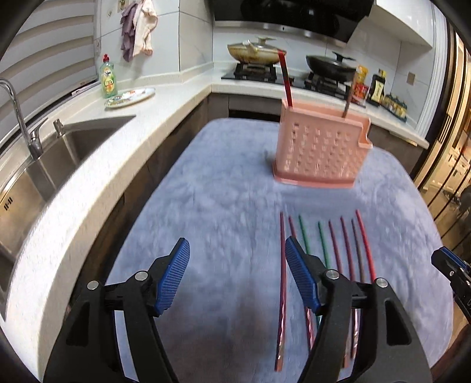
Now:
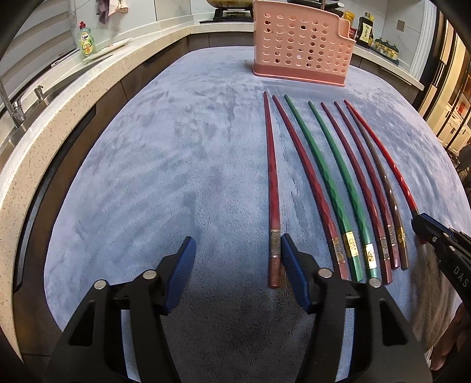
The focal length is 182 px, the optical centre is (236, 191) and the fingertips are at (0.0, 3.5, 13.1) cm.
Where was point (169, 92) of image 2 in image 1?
[196, 193]
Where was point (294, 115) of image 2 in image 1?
[304, 241]
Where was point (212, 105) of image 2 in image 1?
[237, 227]
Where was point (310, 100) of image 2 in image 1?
[320, 218]
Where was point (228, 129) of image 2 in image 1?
[250, 259]
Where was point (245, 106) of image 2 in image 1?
[264, 230]
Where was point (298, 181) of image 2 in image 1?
[297, 308]
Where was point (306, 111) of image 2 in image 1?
[314, 235]
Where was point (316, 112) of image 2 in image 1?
[322, 236]
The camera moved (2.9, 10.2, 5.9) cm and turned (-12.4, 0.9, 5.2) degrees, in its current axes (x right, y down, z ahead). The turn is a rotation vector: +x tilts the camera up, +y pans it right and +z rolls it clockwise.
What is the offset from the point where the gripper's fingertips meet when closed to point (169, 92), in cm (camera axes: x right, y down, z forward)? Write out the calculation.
Match in image 1: (196, 193)
Lens distortion: too large to triangulate
Depth by eye ≈ 24.4 cm
Right of the camera ≈ -10.6 cm
Down from the camera ≈ -15.8 cm
From the fingertips = (right, down, depth) - fingertips = (-10.6, -15.8, 24.4) - (0.0, 3.5, 13.1) = (-10.6, -19.3, 11.3) cm
Would closing now pinch that exact spot? no
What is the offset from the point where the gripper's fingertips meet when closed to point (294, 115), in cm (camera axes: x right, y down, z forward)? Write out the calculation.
Match in image 1: (304, 241)
Lens distortion: too large to triangulate
Depth by eye ≈ 19.8 cm
Right of the camera ≈ 7.0 cm
Down from the camera ≈ -9.1 cm
From the fingertips = (right, down, depth) - fingertips = (7.0, -9.1, 19.8) - (0.0, 3.5, 13.1) = (7.0, -12.6, 6.7) cm
Would closing now pinch that exact spot? no
